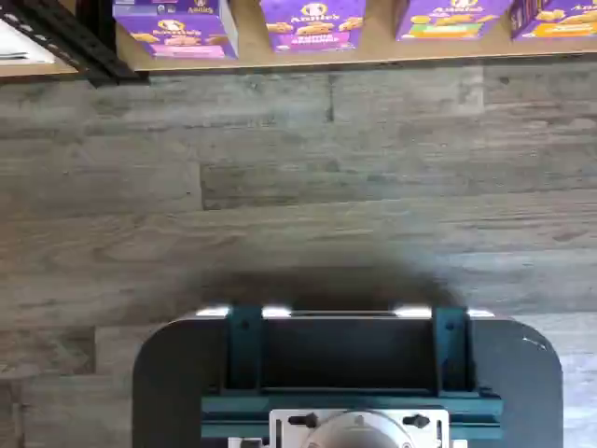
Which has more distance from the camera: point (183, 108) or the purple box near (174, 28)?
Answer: Point (183, 108) lies farther out.
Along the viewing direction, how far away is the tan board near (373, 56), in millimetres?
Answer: Maybe 963 mm.
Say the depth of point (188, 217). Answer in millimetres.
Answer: It's 1004 mm away.
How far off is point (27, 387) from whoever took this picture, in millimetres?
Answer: Somewhere near 1016 mm.
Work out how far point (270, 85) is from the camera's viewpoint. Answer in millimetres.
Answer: About 992 mm.
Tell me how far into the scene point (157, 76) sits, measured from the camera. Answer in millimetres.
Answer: It's 1005 mm away.
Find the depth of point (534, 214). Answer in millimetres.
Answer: Looks like 972 mm.
